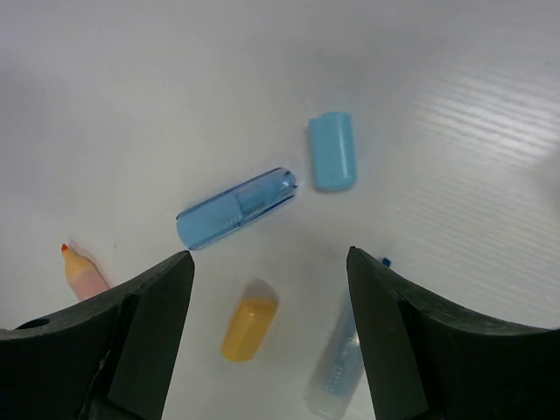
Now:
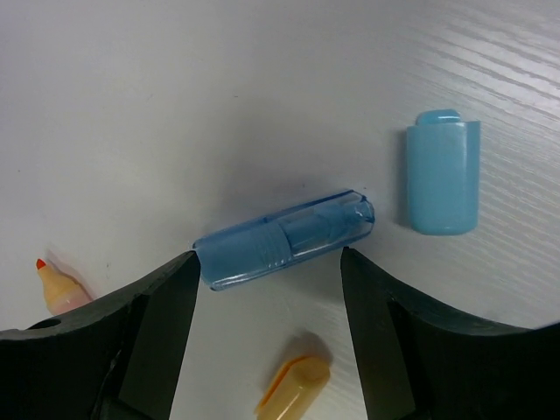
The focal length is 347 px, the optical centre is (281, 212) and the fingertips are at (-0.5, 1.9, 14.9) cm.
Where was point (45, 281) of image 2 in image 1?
[67, 259]
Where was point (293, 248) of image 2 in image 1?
[243, 211]
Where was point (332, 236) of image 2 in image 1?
[269, 200]
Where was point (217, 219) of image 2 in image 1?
[193, 197]
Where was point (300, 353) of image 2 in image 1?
[254, 299]
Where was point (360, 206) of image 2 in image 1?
[285, 177]
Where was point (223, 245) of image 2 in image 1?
[196, 214]
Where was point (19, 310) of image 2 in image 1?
[45, 285]
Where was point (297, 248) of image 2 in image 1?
[246, 211]
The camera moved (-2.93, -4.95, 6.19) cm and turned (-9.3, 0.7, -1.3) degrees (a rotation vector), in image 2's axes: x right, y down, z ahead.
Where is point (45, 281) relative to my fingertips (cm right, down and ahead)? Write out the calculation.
Match in image 1: (67, 259)
Lens distortion: small
With the camera's turn undone = (67, 259) rotated by (9.3, -0.7, 1.3) degrees = (62, 198)
Disparity in y = 198 - 281 = -83 px
Pixels from centre = 198 - 212 = -14 px
Depth = (focal length * move down - pixels from centre * move ahead) / disparity = (347 * (-4.95) - (-14) * 6.19) / (-83) = (-1717.65 - (-86.66)) / (-83) = -1630.99 / (-83) = 19.7 cm
Right of the camera ~ -13.6 cm
Down from the camera ~ 3.9 cm
Offset = (right, down, depth) - fingertips = (-13.6, 3.9, 19.7) - (-0.5, 1.9, 14.9) = (-13.1, 2.0, 4.8) cm
Between the fingers? no
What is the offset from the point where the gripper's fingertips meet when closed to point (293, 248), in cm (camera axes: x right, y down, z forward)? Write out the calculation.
Match in image 1: (243, 211)
Lens distortion: small
With the camera's turn undone = (243, 211) rotated by (9.3, -0.7, 1.3) degrees = (239, 153)
Disparity in y = 153 - 248 = -95 px
Pixels from centre = 153 - 212 = -59 px
Depth = (focal length * move down - pixels from centre * move ahead) / disparity = (347 * (-4.95) - (-59) * 6.19) / (-95) = (-1717.65 - (-365.21)) / (-95) = -1352.44 / (-95) = 14.2 cm
Right of the camera = (x - centre x) * depth / focal length = (293 - 281) * 14.2 / 347 = 0.5 cm
Down from the camera = (y - centre y) * depth / focal length = (248 - 212) * 14.2 / 347 = 1.5 cm
Offset = (right, down, depth) - fingertips = (0.5, 1.5, 14.2) - (-0.5, 1.9, 14.9) = (1.0, -0.4, -0.7) cm
Between the fingers? yes
